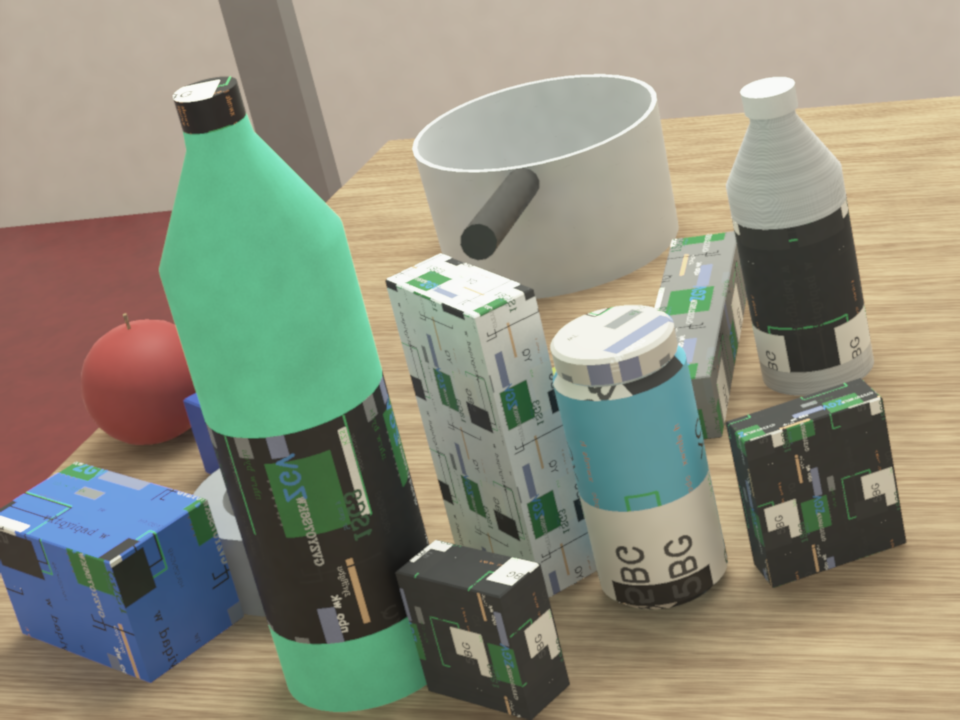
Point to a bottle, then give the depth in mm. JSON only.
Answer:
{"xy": [796, 248], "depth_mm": 1257}

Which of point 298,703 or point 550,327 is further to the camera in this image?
point 550,327

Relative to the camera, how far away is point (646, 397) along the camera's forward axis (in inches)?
42.24

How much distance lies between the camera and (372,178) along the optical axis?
1794 millimetres

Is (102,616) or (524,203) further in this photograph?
(524,203)

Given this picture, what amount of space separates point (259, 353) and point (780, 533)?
277 mm

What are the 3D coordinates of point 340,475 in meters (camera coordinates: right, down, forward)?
(-0.065, 0.054, 1.056)

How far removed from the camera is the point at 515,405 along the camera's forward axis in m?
1.118

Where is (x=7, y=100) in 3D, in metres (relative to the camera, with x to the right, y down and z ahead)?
(-0.954, -0.524, 4.557)

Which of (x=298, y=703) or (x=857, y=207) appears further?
(x=857, y=207)

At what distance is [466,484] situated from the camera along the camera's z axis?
3.873ft

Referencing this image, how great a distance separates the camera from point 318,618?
1.085 meters

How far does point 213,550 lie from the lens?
1.191 metres

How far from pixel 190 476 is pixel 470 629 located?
37.0cm

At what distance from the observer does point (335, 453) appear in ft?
3.448

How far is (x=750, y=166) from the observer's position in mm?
1255

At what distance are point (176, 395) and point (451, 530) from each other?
10.14 inches
